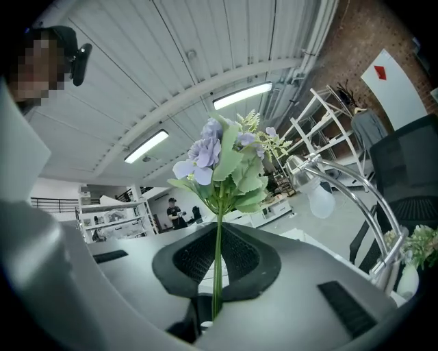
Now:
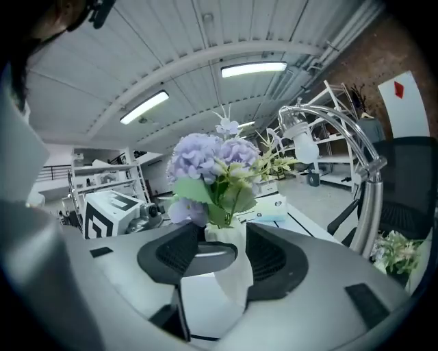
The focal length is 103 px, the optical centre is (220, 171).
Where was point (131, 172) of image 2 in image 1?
[138, 209]
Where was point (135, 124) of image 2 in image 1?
[139, 162]
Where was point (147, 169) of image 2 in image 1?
[154, 204]
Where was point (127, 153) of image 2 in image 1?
[134, 190]
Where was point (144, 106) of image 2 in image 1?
[146, 145]
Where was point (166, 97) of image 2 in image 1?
[166, 136]
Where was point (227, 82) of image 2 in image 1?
[221, 113]
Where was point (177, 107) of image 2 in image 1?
[178, 143]
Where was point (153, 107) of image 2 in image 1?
[155, 146]
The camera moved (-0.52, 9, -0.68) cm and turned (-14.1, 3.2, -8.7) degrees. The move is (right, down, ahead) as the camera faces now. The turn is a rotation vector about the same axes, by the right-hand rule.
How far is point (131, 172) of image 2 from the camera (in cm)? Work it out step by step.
In image 1: (138, 209)
Lens distortion: too large to triangulate
Depth: about 282.4 cm
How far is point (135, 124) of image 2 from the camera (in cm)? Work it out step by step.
In image 1: (139, 162)
Lens distortion: too large to triangulate
Depth: about 227.2 cm
